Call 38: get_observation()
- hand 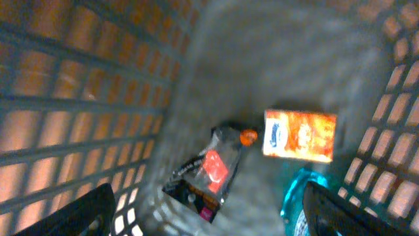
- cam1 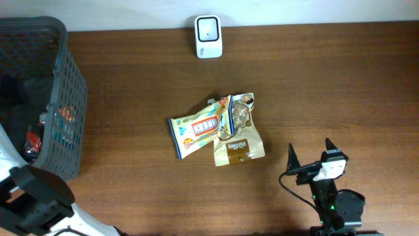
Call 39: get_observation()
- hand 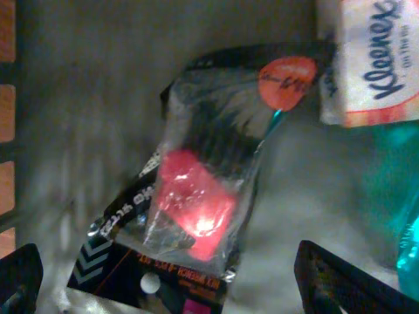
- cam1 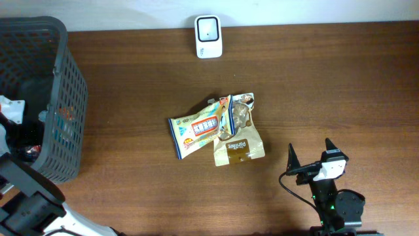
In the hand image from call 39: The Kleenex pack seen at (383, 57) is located 10 cm from the end effector's fingertips.
